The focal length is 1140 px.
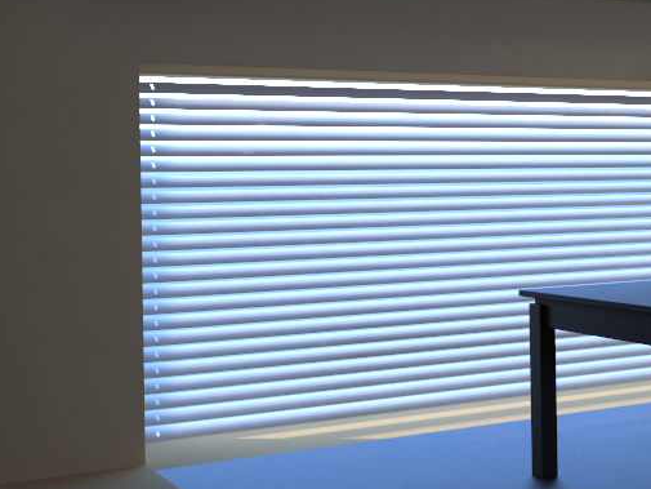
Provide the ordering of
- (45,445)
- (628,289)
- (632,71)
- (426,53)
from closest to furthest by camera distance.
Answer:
1. (628,289)
2. (45,445)
3. (426,53)
4. (632,71)

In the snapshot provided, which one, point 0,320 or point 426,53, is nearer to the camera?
point 0,320

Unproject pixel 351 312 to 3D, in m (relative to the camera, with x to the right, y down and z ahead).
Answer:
(0.11, 0.28, 4.76)

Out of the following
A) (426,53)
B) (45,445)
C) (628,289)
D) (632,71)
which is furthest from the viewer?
(632,71)

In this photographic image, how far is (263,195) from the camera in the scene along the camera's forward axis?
4.59m

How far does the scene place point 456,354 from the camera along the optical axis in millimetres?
5006

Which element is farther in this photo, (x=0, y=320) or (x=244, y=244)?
(x=244, y=244)

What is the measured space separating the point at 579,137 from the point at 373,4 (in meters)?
1.39

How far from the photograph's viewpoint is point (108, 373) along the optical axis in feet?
13.1

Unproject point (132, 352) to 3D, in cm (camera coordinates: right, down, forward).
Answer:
(-67, 37, 403)

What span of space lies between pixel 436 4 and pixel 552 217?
48.7 inches

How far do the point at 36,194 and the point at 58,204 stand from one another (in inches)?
3.1

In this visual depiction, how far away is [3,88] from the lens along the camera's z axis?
3809 millimetres

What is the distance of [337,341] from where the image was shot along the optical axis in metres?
4.75

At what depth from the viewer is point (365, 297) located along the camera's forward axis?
15.7 feet

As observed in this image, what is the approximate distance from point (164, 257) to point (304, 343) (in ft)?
2.25

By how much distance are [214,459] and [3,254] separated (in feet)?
3.35

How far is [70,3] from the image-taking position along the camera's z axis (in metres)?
3.89

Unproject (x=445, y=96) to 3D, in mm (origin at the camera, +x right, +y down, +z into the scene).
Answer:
(521, -645, 4923)

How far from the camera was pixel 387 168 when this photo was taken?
189 inches

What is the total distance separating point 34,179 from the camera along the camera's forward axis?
3863 millimetres

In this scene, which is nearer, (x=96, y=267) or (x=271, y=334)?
(x=96, y=267)

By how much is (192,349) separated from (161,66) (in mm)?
1111
